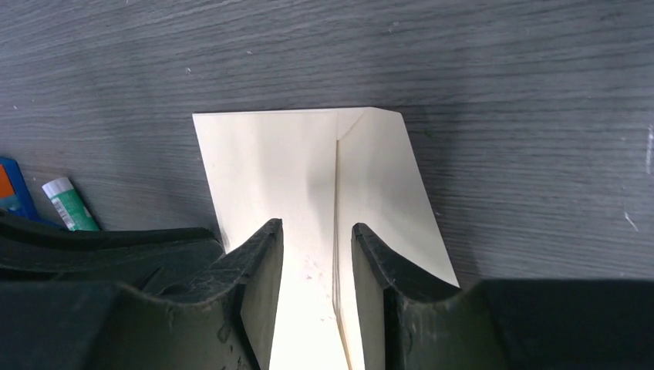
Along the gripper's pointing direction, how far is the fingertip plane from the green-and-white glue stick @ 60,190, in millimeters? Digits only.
99
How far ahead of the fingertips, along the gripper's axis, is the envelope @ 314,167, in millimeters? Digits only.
35
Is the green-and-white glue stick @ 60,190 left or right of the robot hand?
left
